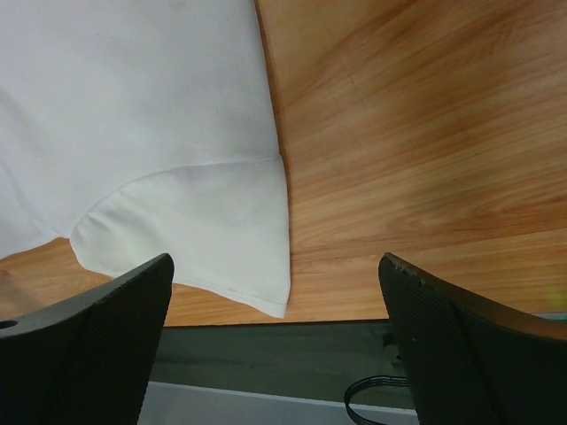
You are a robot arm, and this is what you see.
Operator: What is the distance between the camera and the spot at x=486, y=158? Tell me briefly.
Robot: Close to 13.2 centimeters.
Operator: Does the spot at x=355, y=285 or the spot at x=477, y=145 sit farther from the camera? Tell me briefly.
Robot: The spot at x=355, y=285 is the farther one.
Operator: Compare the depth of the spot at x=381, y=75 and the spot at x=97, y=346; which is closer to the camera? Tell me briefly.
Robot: The spot at x=97, y=346 is nearer.
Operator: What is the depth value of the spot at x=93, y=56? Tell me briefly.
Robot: I'd say 15.8 centimeters.
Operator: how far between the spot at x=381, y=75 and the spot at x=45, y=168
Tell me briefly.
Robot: They're about 22.6 centimeters apart.
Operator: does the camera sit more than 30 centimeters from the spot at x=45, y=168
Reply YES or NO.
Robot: NO
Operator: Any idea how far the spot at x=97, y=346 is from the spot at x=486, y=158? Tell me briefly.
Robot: Roughly 14.6 centimeters.
